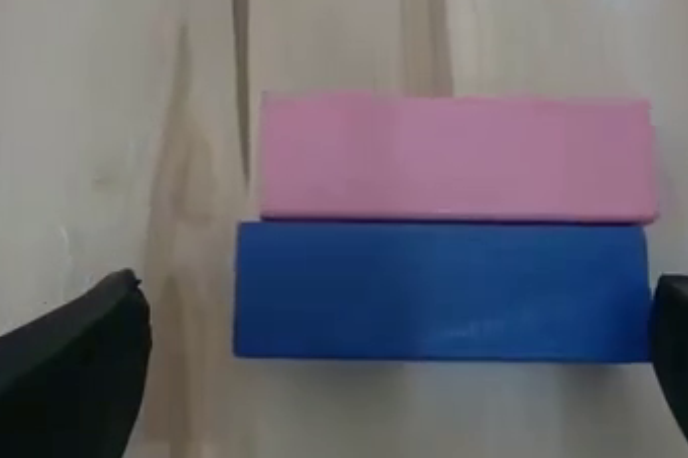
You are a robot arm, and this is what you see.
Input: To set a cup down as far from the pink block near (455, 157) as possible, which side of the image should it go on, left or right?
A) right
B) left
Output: B) left
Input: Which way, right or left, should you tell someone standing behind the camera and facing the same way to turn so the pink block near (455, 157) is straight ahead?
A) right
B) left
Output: A) right
